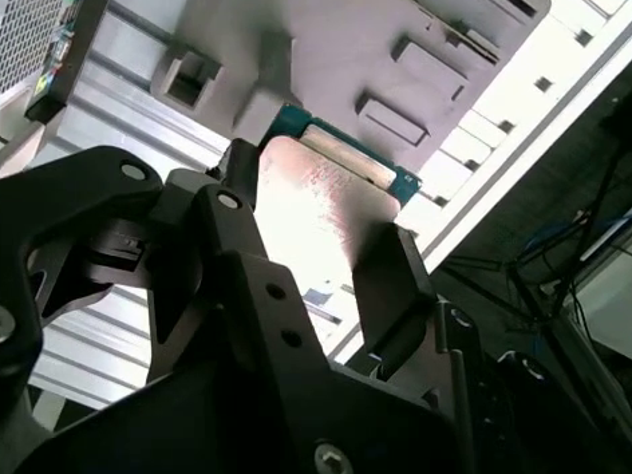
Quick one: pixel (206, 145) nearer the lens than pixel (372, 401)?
Nope
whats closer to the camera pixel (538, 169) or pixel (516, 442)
Pixel (516, 442)
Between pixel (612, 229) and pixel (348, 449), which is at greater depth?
Pixel (612, 229)
